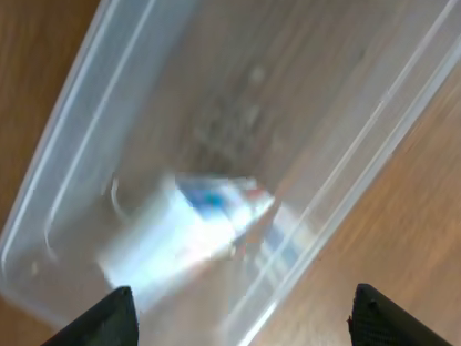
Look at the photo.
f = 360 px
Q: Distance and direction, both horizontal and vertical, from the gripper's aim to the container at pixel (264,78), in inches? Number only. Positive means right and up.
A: [+0.5, +1.0]
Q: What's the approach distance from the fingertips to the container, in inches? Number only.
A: 7.0
